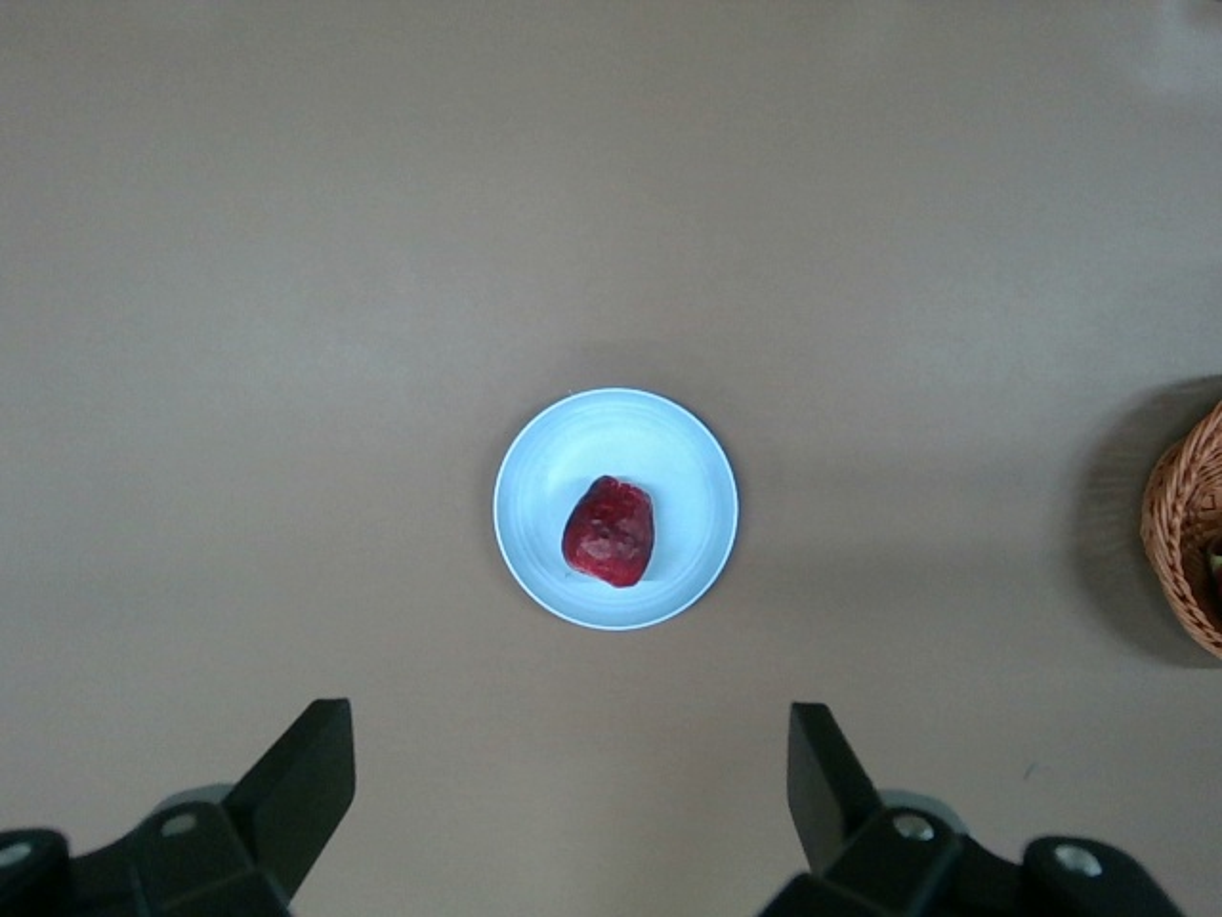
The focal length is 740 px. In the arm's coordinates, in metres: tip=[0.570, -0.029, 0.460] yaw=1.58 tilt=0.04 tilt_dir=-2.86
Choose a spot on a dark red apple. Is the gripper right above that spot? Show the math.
Dark red apple: pixel (608, 530)
Spot straight below the gripper: (609, 525)
Error right in the picture ≈ -0.001 m
Error up in the picture ≈ -0.003 m
Picture right, in the arm's axes = (cos(yaw), sin(yaw)) = (cos(1.58), sin(1.58)) = (-0.009, 1.000)
Picture up, in the arm's axes = (-sin(yaw), cos(yaw)) = (-1.000, -0.009)
Move = error right * picture right + error up * picture up = -0.001 * (-0.009, 1.000) + (-0.003) * (-1.000, -0.009) = (0.003, -0.001) m
Goal = tip + move = (0.570, -0.029) + (0.003, -0.001) = (0.573, -0.030) m
Length of the move = sqrt(0.003^2 + (-0.001)^2) = 0.003 m
Lined up (within 0.02 m)? 0.003 < 0.02, so yes
